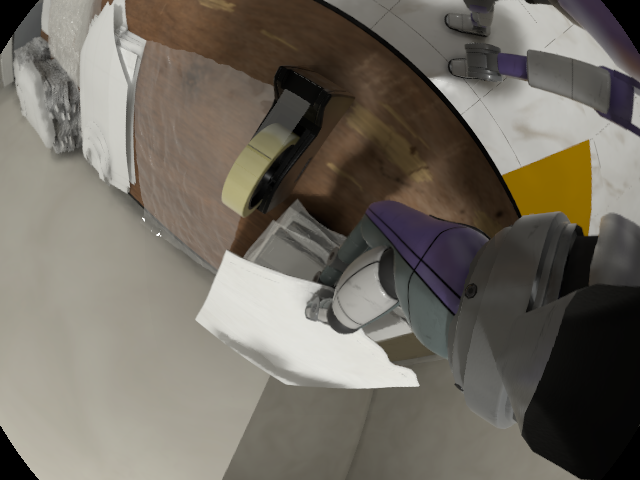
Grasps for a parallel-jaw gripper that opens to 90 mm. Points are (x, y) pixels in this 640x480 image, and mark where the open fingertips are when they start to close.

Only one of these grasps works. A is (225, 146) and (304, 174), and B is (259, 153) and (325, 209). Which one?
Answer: A

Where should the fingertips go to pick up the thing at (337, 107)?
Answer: [[238, 119], [289, 194]]

